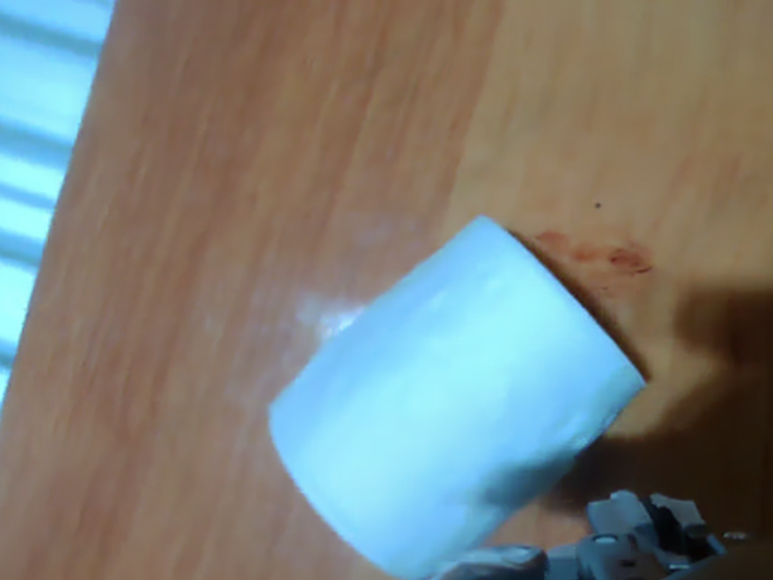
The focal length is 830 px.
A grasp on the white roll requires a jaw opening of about 109 mm.
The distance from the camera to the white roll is 274 mm.
